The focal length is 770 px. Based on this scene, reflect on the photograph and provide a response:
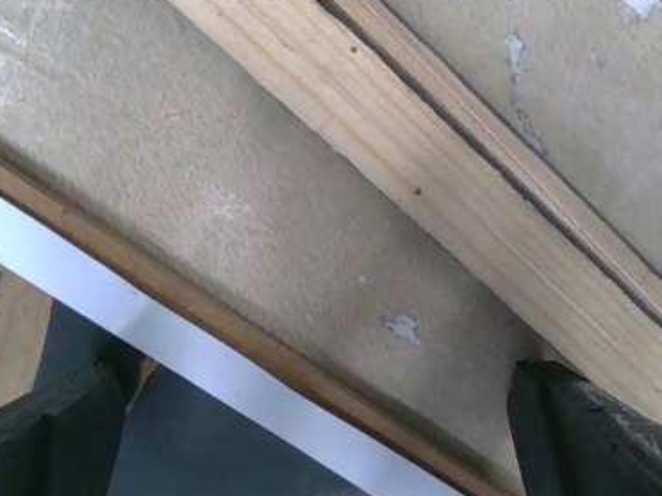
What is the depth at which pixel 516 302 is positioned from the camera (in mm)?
140

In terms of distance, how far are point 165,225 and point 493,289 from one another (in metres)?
0.062

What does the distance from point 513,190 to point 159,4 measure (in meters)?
0.067

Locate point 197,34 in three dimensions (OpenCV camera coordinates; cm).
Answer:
(-2.3, -3.6, 13.0)

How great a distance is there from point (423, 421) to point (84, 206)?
0.079 meters

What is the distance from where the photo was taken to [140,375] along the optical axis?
0.152 m

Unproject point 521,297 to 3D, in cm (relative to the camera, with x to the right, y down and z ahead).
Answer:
(3.5, 0.9, 13.9)

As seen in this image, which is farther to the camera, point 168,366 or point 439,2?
point 168,366

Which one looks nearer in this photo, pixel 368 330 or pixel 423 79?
pixel 423 79

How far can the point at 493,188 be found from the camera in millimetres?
131

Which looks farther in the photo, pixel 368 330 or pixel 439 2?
pixel 368 330

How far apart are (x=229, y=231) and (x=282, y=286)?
1.5cm

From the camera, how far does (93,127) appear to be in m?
0.138

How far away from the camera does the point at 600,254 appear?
0.140 metres

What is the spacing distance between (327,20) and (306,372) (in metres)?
0.068

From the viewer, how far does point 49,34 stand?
13.2cm

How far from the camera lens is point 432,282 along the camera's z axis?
0.145 metres

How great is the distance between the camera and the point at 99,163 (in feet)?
0.461

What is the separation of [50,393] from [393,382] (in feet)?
0.212

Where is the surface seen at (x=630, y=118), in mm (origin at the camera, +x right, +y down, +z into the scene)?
(52, -22, 130)

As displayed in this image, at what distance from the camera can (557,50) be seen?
12.7 centimetres
